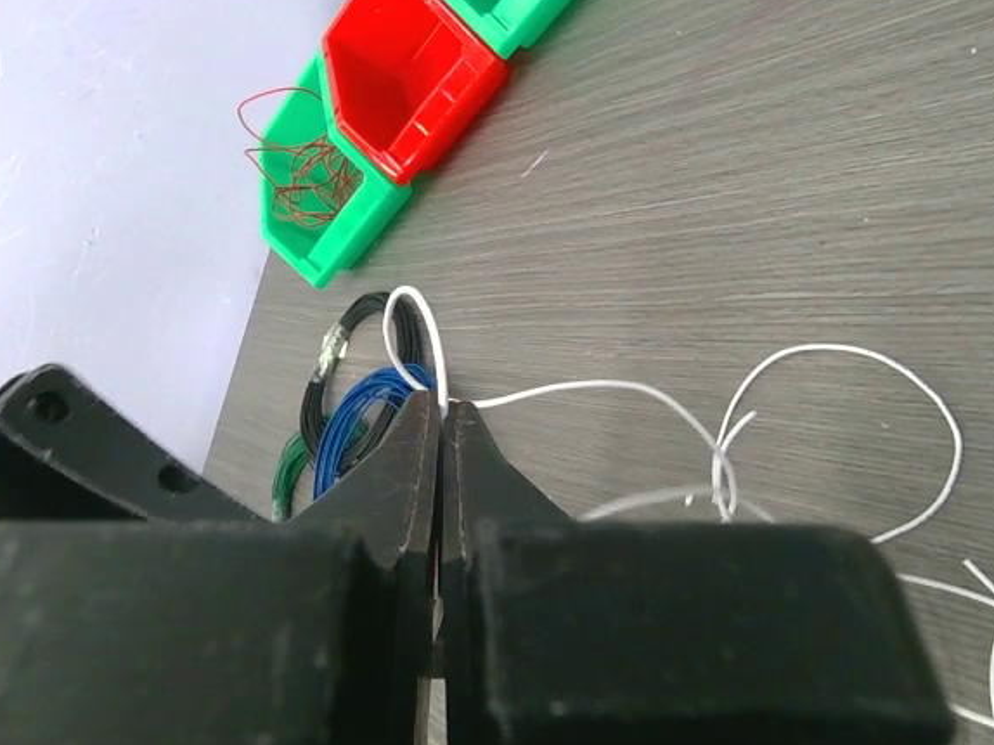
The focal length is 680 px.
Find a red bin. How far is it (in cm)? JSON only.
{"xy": [411, 71], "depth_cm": 60.9}
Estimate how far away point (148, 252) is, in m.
0.757
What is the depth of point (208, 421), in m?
0.806
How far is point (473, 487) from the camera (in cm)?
9.2
